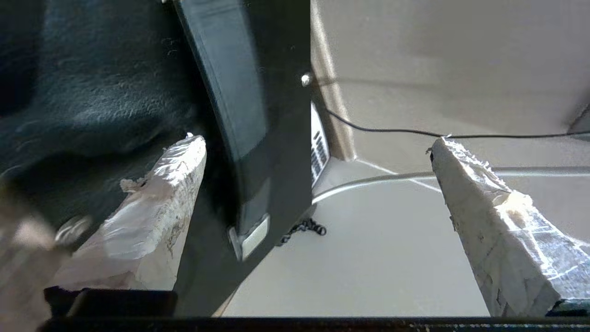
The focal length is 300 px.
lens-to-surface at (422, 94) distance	0.338m
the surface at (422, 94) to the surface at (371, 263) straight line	0.294m
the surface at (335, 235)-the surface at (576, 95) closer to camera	the surface at (576, 95)
